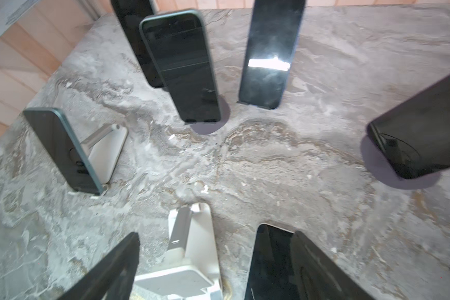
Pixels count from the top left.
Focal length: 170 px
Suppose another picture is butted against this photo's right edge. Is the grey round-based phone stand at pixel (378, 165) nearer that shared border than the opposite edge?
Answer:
yes
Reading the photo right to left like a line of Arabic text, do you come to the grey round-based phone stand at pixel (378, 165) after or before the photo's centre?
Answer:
before
